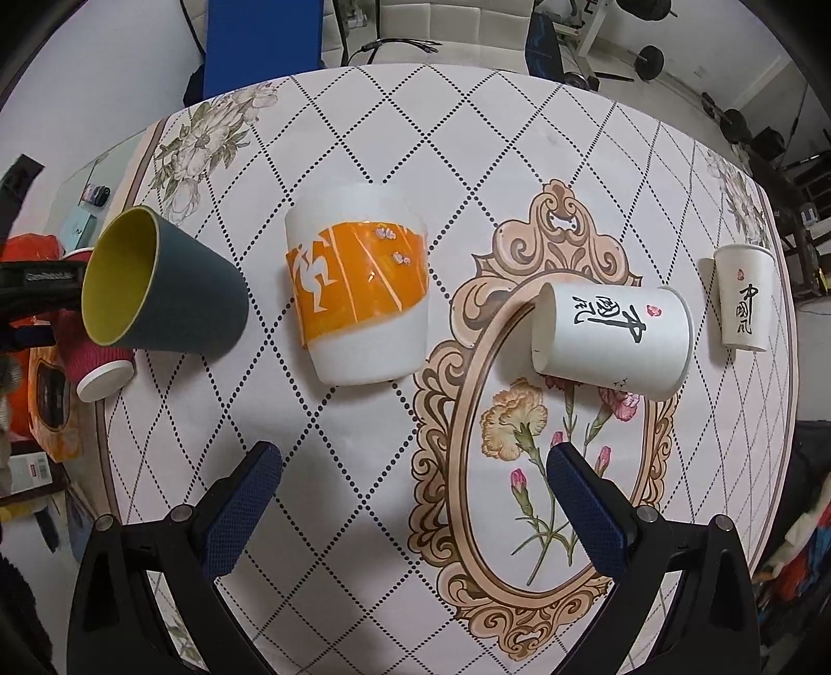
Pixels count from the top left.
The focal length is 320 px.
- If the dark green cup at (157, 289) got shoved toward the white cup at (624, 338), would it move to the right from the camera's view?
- yes
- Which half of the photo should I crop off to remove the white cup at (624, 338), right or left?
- right
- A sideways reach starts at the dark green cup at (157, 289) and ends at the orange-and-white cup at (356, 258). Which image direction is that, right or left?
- right
